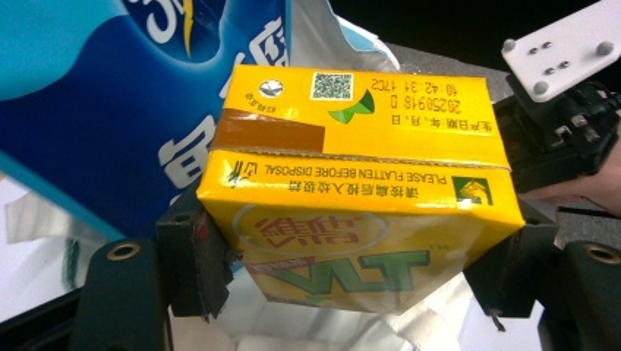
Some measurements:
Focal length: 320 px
Between the surface at (271,25) and the blue snack bag near (103,94), what's the distance? Measure in centimeters. approximately 10.5 cm
The blue snack bag near (103,94) is how far from the camera? Measure in centimeters. approximately 9.7 cm
Depth comparison between the surface at (183,70) and the carton near (359,190): which is farther? the surface at (183,70)
Please report the distance between the lens and the surface at (549,117). Measure in centimeters. approximately 19.8 cm
Is distance camera to the surface at (431,326) smaller than 30 cm? True or false? true
What depth does the camera see the surface at (271,25) at? Measure in centimeters. approximately 17.4 cm
How far away does the surface at (129,218) sit from the point where this was shot? Measure in centimeters. approximately 12.7 cm
